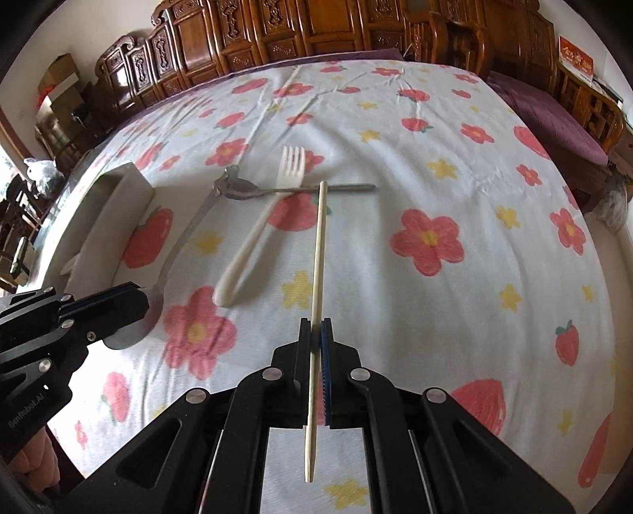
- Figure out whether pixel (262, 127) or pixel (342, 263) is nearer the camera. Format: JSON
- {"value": "pixel (342, 263)"}
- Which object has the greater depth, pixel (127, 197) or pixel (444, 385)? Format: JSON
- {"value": "pixel (127, 197)"}
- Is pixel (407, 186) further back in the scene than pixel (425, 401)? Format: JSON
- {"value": true}
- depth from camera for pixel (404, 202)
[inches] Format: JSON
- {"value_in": 7.1}
